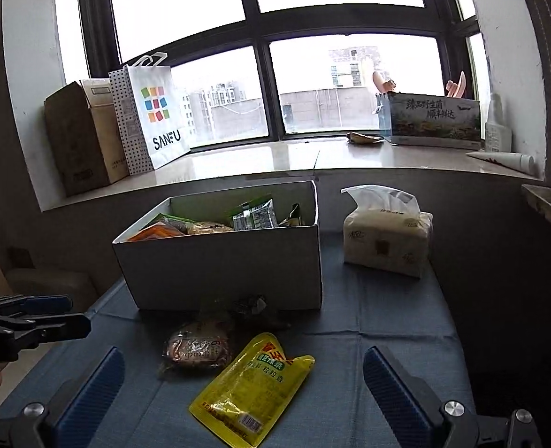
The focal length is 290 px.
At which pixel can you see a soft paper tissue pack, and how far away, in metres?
[387,241], 0.413 metres

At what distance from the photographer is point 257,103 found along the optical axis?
109.4 cm

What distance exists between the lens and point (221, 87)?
1092 millimetres

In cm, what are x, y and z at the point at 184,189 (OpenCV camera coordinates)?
(-20.5, -8.2, 63.7)

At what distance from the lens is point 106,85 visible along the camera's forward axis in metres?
0.821

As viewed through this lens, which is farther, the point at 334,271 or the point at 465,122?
the point at 465,122

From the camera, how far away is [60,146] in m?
0.804

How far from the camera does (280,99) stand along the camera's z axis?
106.9cm

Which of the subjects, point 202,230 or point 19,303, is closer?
point 19,303

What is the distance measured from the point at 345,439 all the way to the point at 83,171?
1.048m

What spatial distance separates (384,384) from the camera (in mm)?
85

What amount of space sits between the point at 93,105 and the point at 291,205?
2.466ft

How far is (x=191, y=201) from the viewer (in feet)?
1.809

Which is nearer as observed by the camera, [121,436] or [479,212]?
[121,436]

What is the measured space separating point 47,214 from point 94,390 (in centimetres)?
101.1

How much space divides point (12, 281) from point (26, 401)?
1.045 metres

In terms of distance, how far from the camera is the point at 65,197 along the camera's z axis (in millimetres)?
868

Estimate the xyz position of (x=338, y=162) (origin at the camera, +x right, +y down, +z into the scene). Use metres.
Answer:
(0.134, -0.132, 0.597)
